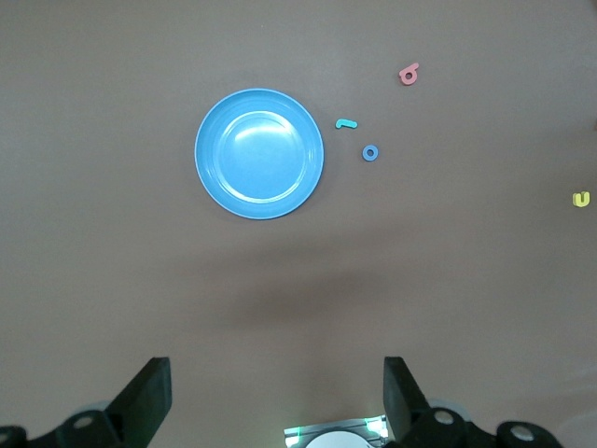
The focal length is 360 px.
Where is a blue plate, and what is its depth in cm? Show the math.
Location: (257, 145)
Endpoints: (259, 89), (259, 218)
Span in the image = 218 - 89 = 129 px
True span ~ 19.7 cm
Distance = focal length * true span / span in the image = 360 * 19.7 / 129 = 55.0 cm
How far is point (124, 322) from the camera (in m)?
0.624
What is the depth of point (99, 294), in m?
0.613
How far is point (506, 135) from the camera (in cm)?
58.2
